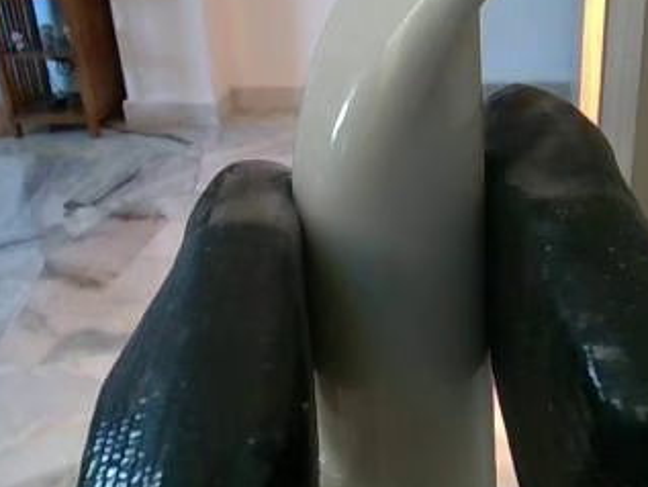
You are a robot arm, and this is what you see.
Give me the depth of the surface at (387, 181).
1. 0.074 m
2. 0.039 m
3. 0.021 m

1

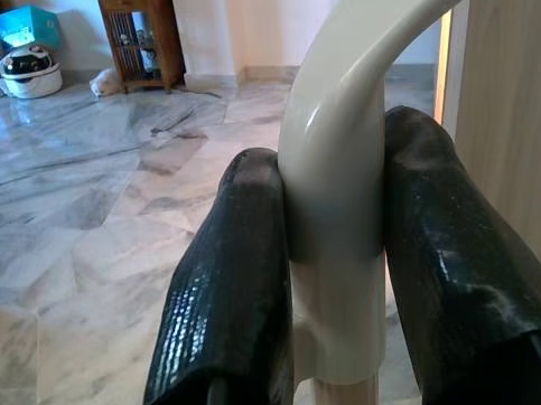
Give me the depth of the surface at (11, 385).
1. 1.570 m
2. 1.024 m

2

